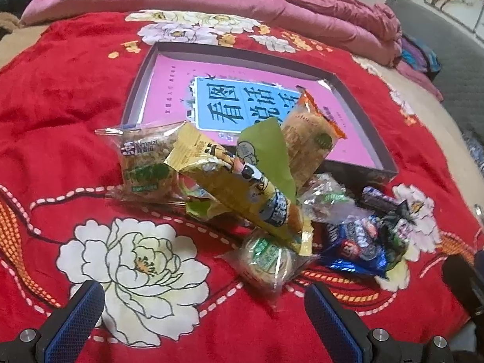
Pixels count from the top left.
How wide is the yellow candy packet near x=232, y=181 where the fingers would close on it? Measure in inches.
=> 1.2 in
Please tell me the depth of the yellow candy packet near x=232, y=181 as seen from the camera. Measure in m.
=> 0.138 m
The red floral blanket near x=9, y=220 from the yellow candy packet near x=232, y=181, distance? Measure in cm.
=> 17.9 cm
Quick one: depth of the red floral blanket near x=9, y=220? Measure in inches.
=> 6.0 in
